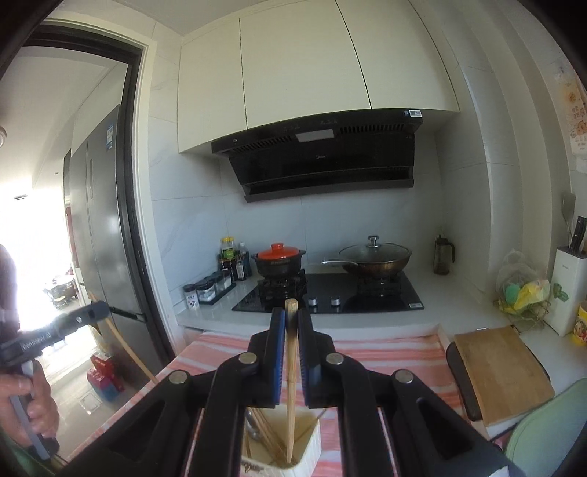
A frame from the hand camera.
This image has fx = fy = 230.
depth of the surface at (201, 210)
111.7 centimetres.
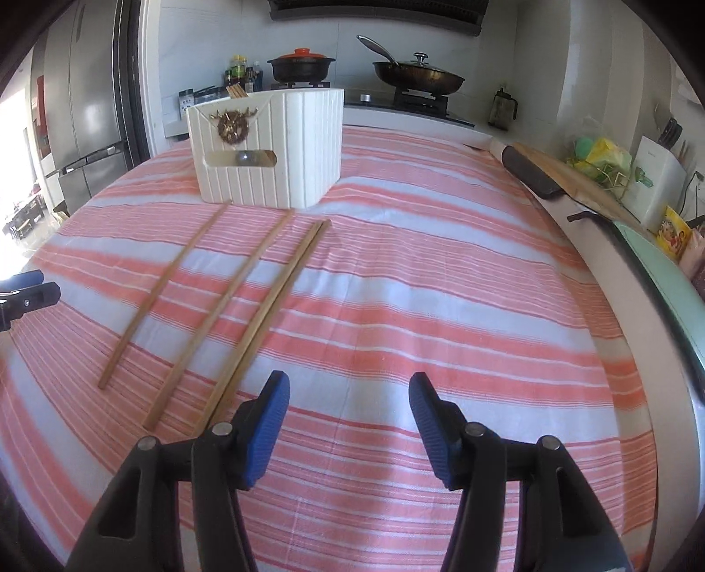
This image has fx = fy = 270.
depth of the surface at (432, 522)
9.1 centimetres.
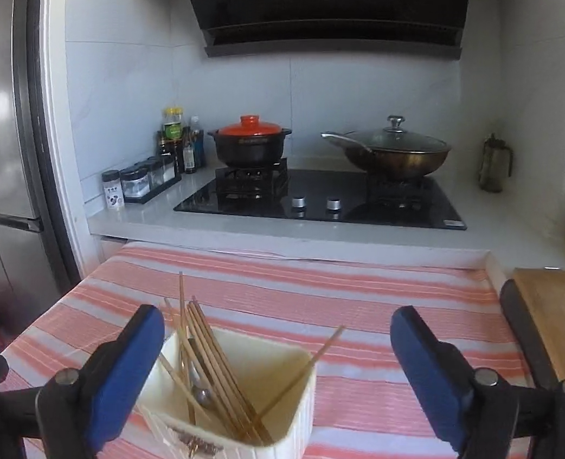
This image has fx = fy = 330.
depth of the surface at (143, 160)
107.6 centimetres.
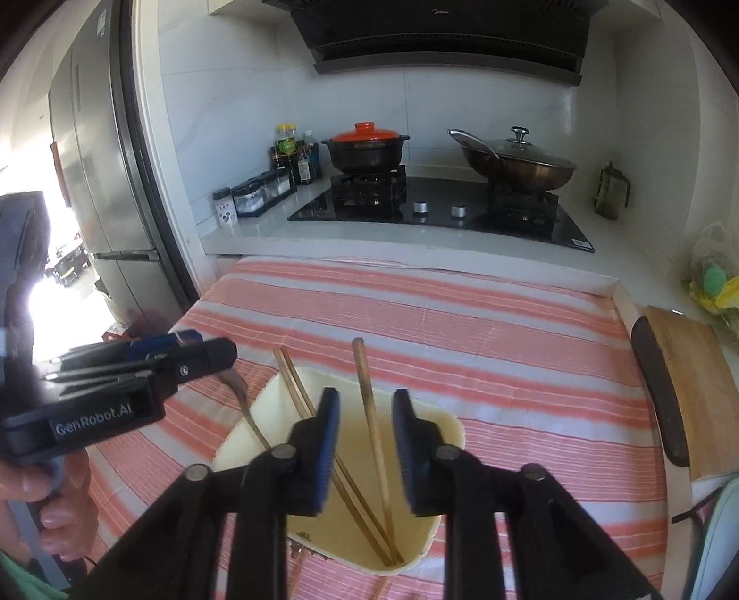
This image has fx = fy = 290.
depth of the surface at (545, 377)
33.8 centimetres.
